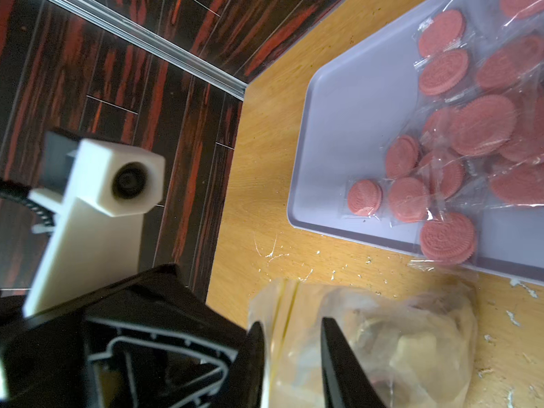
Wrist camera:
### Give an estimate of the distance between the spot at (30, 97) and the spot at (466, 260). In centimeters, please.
That's roughly 88 centimeters.

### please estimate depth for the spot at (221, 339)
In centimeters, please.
Its depth is about 10 centimeters.

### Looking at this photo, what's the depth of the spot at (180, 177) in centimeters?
I'd estimate 76 centimeters.

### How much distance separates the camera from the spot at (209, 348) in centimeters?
Maybe 10 centimeters.

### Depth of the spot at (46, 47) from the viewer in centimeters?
Roughly 59 centimeters from the viewpoint.

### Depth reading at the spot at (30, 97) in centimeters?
Around 58 centimeters.

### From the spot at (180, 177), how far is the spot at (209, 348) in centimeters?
72 centimeters or so.

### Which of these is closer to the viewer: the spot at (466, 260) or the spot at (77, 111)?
It looks like the spot at (466, 260) is nearer.

